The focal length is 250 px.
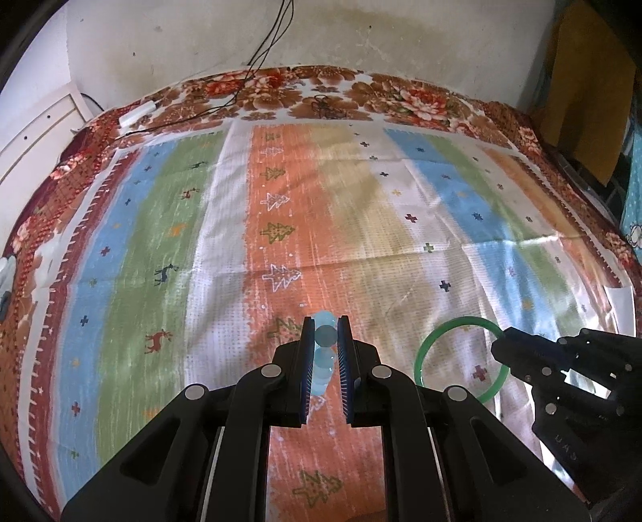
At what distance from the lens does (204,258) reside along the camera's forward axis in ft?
0.885

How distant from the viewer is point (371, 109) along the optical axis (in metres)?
0.613

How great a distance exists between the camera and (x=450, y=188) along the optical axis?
1.336 ft

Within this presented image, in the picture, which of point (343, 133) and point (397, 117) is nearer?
point (343, 133)

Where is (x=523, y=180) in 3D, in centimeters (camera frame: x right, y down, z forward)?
(58.6, -25.2, 52.5)

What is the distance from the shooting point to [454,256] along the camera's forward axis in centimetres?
30.3

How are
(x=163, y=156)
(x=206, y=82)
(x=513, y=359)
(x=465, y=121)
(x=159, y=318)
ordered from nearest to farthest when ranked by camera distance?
(x=513, y=359)
(x=159, y=318)
(x=163, y=156)
(x=206, y=82)
(x=465, y=121)

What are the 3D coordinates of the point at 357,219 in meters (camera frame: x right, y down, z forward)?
(0.043, -0.062, 0.328)

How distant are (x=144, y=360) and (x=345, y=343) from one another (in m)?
0.221

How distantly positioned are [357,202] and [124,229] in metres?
0.365

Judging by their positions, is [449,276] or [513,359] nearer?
[513,359]

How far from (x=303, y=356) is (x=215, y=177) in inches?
14.92

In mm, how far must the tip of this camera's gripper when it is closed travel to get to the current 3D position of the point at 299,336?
105

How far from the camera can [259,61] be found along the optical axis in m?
0.616

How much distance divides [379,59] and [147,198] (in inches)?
34.56

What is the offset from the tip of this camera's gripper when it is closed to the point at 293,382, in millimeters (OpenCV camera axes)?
(-10, 2, -60)

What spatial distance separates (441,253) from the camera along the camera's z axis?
305 mm

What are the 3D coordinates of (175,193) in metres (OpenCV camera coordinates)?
(-0.245, -0.117, 0.338)

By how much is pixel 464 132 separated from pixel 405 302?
0.729 meters

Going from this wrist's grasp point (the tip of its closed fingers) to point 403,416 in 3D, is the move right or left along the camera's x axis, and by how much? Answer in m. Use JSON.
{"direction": "right", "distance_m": 0.021}

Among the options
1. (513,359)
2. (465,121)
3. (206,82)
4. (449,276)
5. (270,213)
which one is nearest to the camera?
(513,359)

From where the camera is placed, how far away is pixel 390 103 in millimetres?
645

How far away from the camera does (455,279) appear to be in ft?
0.920

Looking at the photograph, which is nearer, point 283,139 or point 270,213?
point 270,213

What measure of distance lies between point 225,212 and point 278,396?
11.99 inches

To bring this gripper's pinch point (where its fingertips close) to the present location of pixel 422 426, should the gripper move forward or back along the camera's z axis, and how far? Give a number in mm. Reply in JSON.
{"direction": "back", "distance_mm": 82}

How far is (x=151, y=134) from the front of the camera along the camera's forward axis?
476 millimetres
